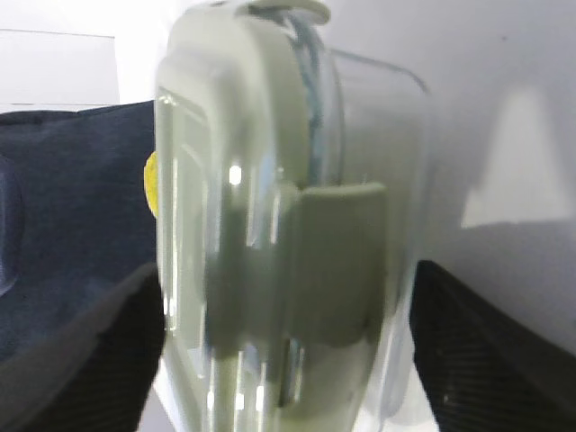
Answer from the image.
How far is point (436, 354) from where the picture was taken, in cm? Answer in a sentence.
From where the picture was taken, point (436, 354) is about 10.2 centimetres away.

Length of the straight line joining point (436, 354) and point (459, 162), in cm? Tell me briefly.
Straight-line distance, point (436, 354) to point (459, 162): 4.7 centimetres.

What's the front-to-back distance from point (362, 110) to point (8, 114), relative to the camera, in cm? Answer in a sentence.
The offset in depth of point (8, 114) relative to point (362, 110) is 25.4 centimetres.

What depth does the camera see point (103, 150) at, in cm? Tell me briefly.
In camera coordinates, point (103, 150) has a depth of 38.4 centimetres.

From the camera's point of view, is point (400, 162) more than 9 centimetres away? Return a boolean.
true

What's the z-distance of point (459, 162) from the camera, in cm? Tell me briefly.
In camera coordinates, point (459, 162) has a depth of 11.1 centimetres.

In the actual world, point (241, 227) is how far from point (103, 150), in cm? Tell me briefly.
distance from point (241, 227) to point (103, 150) is roughly 34.0 centimetres

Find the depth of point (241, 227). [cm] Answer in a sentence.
The estimated depth of point (241, 227) from the camera is 8.4 centimetres.

